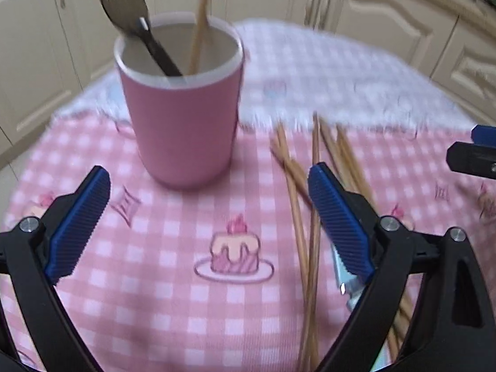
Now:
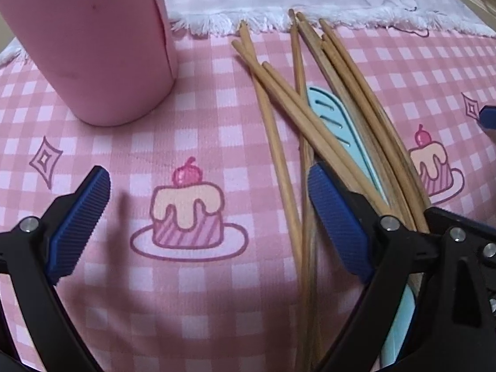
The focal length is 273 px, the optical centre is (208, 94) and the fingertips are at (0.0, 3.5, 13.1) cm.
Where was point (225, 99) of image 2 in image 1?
[264, 178]
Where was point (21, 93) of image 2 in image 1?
[99, 146]
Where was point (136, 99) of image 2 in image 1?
[207, 172]
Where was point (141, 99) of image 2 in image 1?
[210, 173]
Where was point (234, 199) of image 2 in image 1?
[267, 244]
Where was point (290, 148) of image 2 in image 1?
[305, 215]
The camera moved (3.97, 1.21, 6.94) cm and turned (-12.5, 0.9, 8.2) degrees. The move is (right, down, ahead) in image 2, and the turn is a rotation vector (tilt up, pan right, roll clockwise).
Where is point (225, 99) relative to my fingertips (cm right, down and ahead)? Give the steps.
In image 1: (264, 178)
Lens distortion: too large to triangulate
Depth by eye ≈ 15.7 cm
Right of the camera = (x - centre x) × depth / focal length = (225 - 208) × 15.7 / 273 = 1.0 cm
Down from the camera = (y - centre y) × depth / focal length = (99 - 94) × 15.7 / 273 = 0.3 cm
Offset = (right, down, depth) - fingertips = (1.0, 0.3, 15.7) - (0.0, 3.5, 13.1) = (1.0, -3.2, 2.6) cm
Between the fingers? no
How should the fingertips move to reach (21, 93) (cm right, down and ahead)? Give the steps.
In image 1: (99, 146)
Lens distortion: too large to triangulate
Depth by eye ≈ 17.0 cm
Right of the camera ≈ -14.1 cm
Down from the camera ≈ -0.1 cm
Offset = (right, down, depth) - fingertips = (-14.1, -0.1, 17.0) - (0.0, 3.5, 13.1) = (-14.1, -3.6, 3.9) cm
Between the fingers? no
